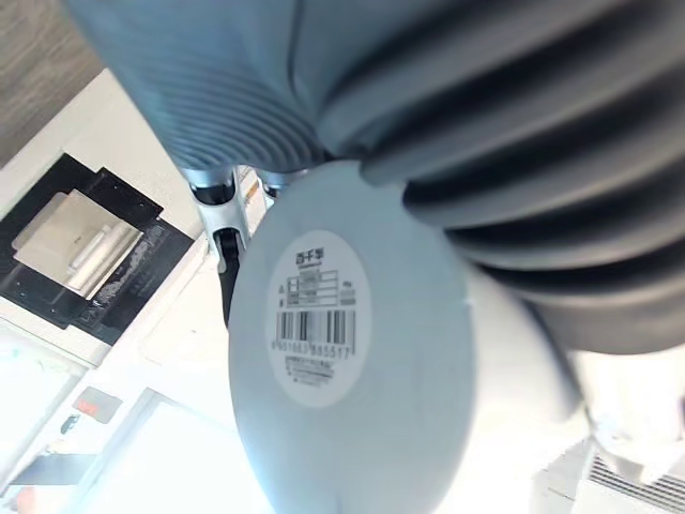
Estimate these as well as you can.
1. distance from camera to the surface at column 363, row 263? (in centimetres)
7.4 centimetres.
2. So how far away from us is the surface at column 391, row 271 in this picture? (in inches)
2.7 inches.
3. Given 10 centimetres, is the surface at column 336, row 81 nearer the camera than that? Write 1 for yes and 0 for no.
1
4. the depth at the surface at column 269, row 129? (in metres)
0.086 metres.
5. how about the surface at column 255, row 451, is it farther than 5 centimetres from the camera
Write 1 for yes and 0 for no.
1
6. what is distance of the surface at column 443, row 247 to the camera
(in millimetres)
63 millimetres.
